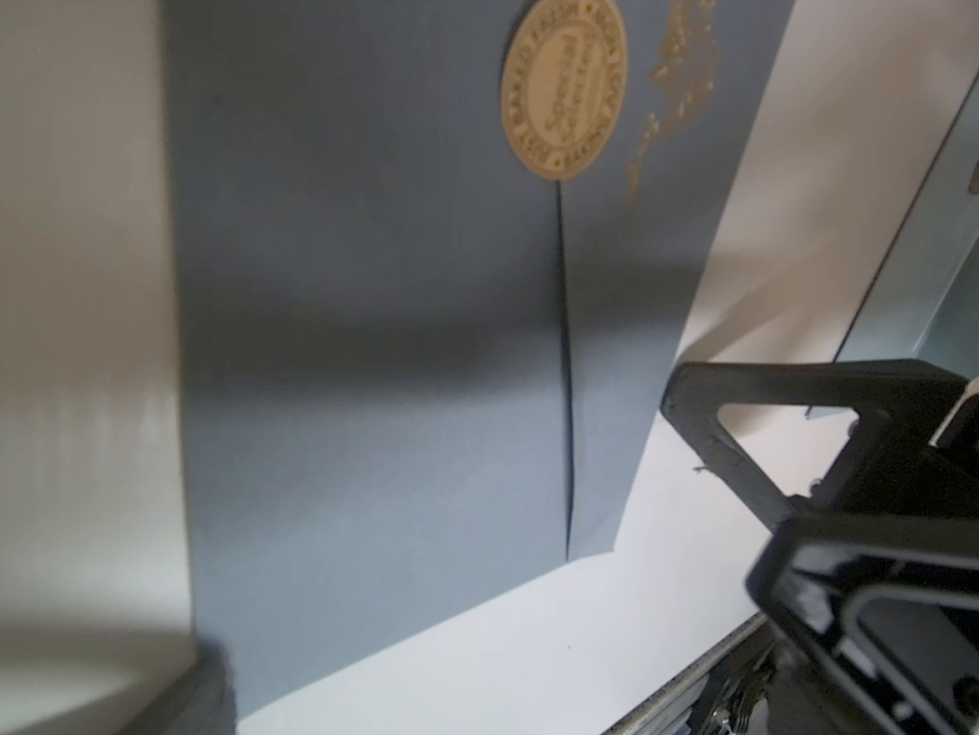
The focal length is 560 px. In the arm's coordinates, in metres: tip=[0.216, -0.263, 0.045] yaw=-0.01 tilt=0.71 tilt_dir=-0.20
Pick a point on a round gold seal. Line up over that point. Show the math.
Round gold seal: pixel (564, 84)
Where the gripper would land: (398, 558)
Error right in the image ≈ 0.038 m
Error up in the image ≈ 0.081 m
Image right, in the arm's axes = (cos(yaw), sin(yaw)) = (cos(-0.01), sin(-0.01)) = (1.000, -0.010)
Image up, in the arm's axes = (-sin(yaw), cos(yaw)) = (0.010, 1.000)
Move = error right × image right + error up × image up = 0.038 × (1.000, -0.010) + 0.081 × (0.010, 1.000) = (0.039, 0.081) m
New position = tip + move = (0.216, -0.263) + (0.039, 0.081) = (0.255, -0.182) m
Length of the move = √(0.039² + 0.081²) = 0.090 m
Lined up before moving (within 0.02 m)? 0.090 ≥ 0.02, so no
